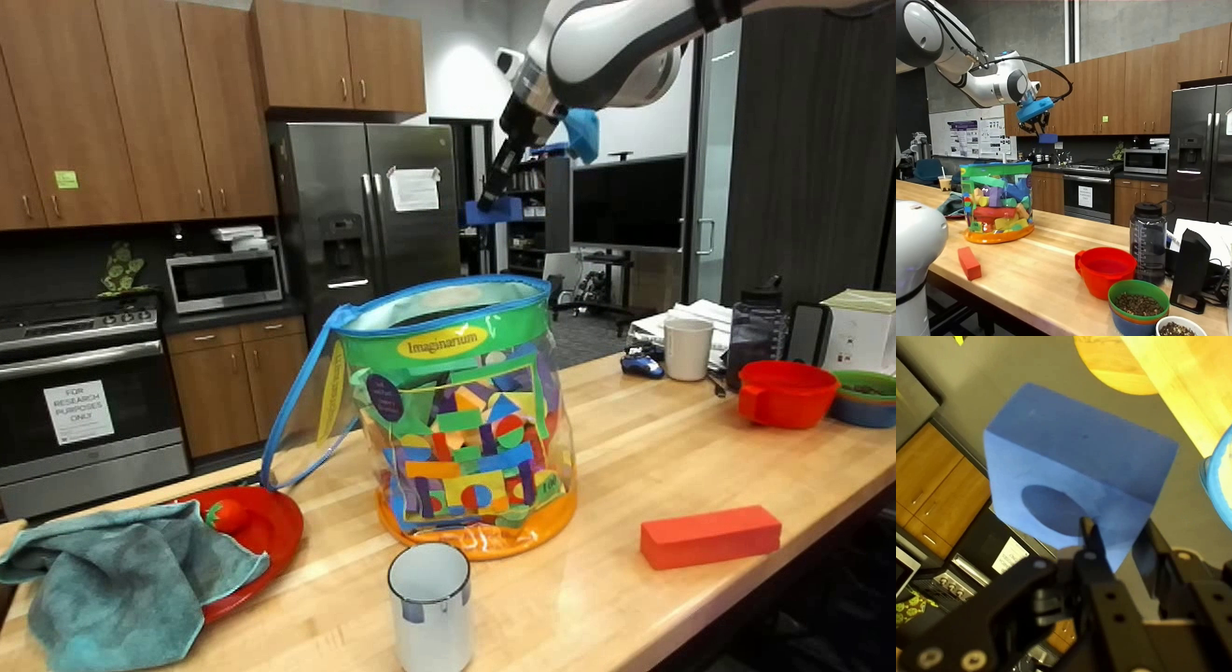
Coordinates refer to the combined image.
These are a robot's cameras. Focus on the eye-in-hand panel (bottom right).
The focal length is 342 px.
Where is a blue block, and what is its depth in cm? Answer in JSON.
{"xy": [1079, 448], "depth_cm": 14.8}
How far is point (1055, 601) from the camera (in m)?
0.118
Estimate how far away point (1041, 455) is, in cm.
14.5
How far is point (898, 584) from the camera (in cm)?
233.8
